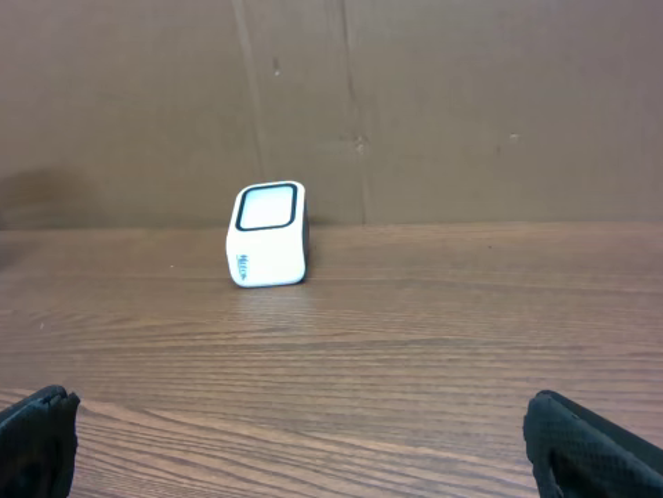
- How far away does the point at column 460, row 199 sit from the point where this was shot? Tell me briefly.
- Its depth is about 60.5 cm.
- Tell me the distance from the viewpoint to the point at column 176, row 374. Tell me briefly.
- It's about 40.1 cm away.
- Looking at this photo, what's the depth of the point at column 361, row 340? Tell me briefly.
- Roughly 41.2 cm from the viewpoint.
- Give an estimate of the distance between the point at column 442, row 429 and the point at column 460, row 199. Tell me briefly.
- roughly 36.2 cm
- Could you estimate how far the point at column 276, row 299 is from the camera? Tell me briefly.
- The point at column 276, row 299 sits about 49.7 cm away.
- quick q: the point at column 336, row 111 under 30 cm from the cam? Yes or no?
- No.
